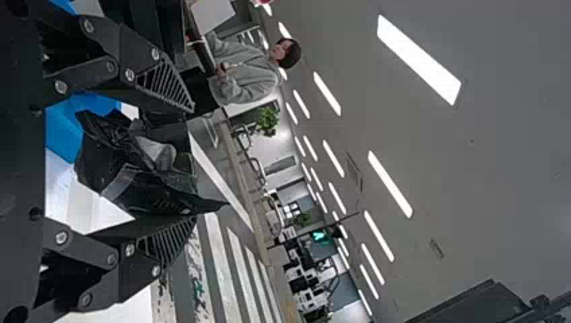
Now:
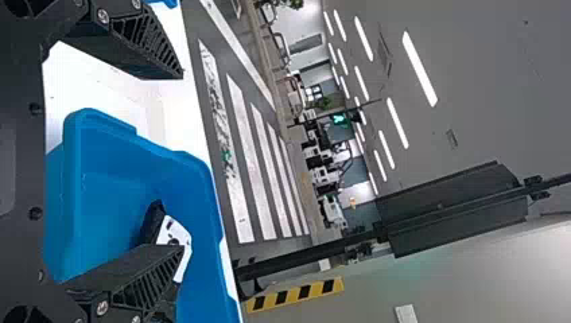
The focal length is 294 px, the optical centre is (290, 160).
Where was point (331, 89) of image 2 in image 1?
[309, 205]
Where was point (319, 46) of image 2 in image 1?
[293, 166]
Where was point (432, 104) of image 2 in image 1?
[408, 215]
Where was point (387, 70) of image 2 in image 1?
[359, 185]
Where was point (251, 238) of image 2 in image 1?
out of view
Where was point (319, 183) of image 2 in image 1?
[306, 309]
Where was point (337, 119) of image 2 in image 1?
[317, 236]
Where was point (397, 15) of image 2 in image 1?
[360, 137]
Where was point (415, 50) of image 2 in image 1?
[381, 165]
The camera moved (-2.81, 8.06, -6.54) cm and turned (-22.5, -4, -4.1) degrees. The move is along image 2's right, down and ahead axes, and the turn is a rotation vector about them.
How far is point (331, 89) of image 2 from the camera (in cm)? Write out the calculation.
In image 1: (309, 205)
Lens distortion: small
With the camera's turn undone = (309, 205) rotated by (22.5, 4, 4.1) degrees = (331, 90)
Parallax in y = 90 - 89 = 1 px, too small to triangulate
Depth ≈ 824.7 cm
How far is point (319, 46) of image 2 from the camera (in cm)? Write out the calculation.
In image 1: (293, 166)
Lens distortion: small
With the camera's turn undone = (293, 166) rotated by (22.5, 4, 4.1) degrees = (319, 46)
Parallax in x = 319 - 319 = 0 px, too small to triangulate
Depth ≈ 820.4 cm
